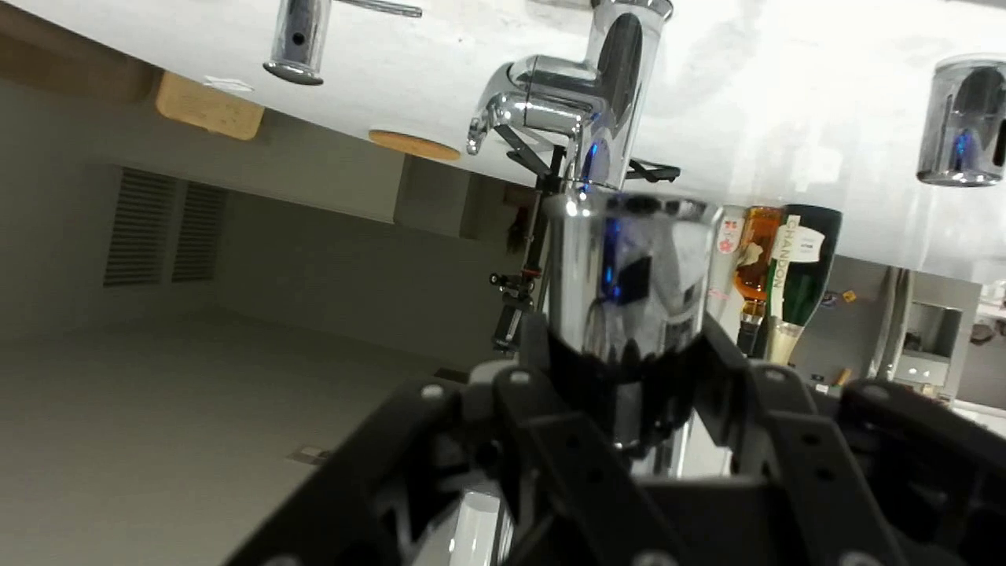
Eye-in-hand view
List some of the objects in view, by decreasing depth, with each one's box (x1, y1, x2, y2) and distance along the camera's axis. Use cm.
1. amber liquor bottle: [734, 206, 782, 358]; 105.4 cm
2. green champagne bottle: [767, 204, 843, 365]; 94.4 cm
3. chrome faucet: [467, 0, 673, 190]; 34.2 cm

